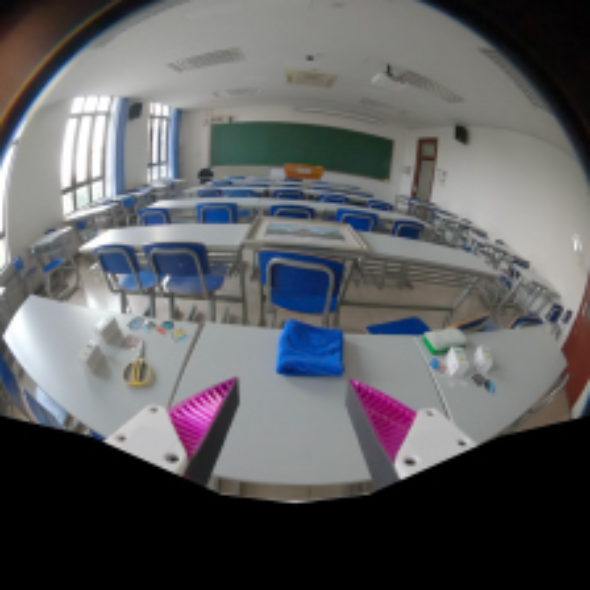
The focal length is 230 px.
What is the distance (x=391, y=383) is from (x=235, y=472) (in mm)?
385

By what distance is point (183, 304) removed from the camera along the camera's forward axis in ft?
6.172

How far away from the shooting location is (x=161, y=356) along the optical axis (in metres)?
0.478

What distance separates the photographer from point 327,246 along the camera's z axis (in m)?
1.131

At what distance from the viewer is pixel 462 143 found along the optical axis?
3.095m

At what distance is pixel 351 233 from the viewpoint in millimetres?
1359

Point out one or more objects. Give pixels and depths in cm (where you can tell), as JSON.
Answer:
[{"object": "towel", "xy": [312, 348], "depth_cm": 52.5}, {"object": "table", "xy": [67, 356]}]

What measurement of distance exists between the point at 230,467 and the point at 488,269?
6.179 feet

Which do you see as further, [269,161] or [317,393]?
[269,161]

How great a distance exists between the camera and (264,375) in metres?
0.478

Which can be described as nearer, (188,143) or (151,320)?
(151,320)

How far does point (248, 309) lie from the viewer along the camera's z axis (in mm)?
1940

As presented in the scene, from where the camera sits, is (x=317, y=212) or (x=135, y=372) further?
(x=317, y=212)

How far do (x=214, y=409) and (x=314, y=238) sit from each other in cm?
118.6

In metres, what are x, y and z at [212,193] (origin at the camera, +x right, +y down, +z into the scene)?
(-1.051, -1.269, 2.580)

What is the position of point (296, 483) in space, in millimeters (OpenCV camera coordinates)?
(2, 309, 279)

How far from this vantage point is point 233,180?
3.788m

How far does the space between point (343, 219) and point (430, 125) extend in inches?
218.37
